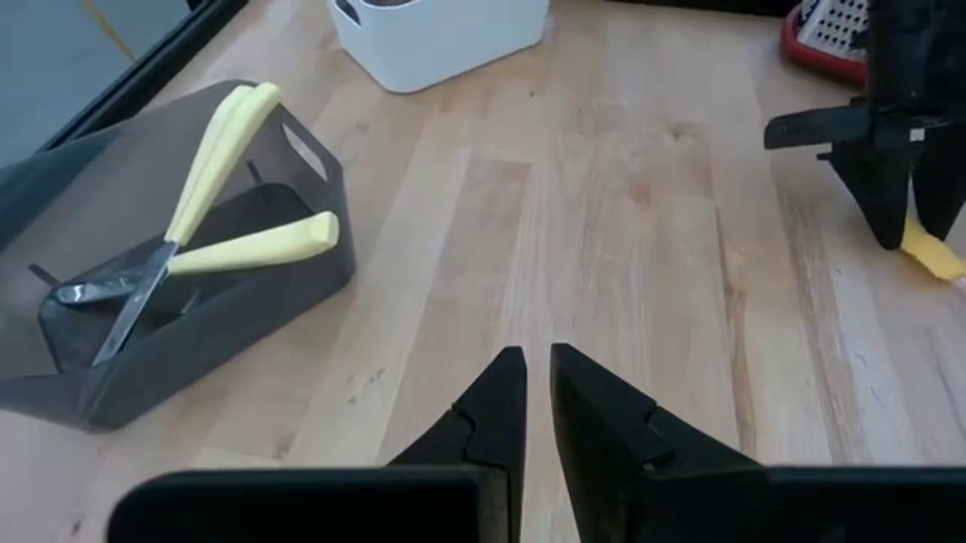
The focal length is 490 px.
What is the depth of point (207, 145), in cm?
28.8
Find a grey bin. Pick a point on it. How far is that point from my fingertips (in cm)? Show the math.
Where the fingertips would meet: at (532, 361), depth ≈ 11.0 cm
Grey bin: at (308, 279), depth ≈ 28.6 cm
Forward = object depth - fingertip depth = 28.6 - 11.0 = 17.6 cm
Right of the fingertips ≈ -11.5 cm
Down from the fingertips ≈ -1.7 cm
Distance = √(forward² + right² + down²) = √(17.6² + (-11.5)² + (-1.7)²) = 21.1 cm
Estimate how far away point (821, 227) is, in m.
0.347
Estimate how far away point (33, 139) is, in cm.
173.3
